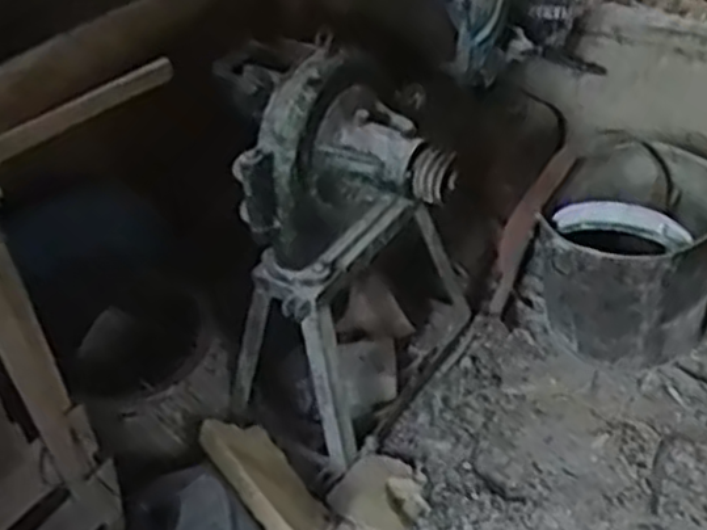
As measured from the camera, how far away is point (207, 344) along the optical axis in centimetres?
180.0

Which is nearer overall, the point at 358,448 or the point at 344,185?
the point at 344,185

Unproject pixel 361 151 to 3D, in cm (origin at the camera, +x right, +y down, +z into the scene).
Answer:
(1.3, -18.9, 153.5)

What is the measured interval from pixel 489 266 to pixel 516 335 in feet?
0.605

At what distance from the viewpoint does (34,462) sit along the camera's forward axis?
147.2 cm

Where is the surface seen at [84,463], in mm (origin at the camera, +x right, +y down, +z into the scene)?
(-446, 330, 1549)

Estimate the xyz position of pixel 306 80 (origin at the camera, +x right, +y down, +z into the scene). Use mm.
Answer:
(-74, -291, 1460)

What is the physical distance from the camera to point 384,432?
71.31 inches

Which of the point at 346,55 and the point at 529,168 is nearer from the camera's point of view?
the point at 346,55

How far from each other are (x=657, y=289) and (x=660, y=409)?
0.258 meters

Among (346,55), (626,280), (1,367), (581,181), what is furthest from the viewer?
(581,181)

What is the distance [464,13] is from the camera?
1.830 metres

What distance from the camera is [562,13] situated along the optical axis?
1.965 meters

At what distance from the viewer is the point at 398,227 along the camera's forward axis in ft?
5.715

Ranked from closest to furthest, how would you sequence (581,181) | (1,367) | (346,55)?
(1,367), (346,55), (581,181)

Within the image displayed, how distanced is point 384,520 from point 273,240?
0.547 meters

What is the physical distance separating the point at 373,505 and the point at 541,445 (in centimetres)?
35.4

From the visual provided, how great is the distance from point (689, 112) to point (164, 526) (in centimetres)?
138.3

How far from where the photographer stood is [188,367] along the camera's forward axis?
1.777m

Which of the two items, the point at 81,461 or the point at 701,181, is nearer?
the point at 81,461

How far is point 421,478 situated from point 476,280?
538 mm

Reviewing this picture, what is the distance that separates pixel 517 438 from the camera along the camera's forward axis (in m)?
1.809

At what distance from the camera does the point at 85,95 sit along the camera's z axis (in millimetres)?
1240
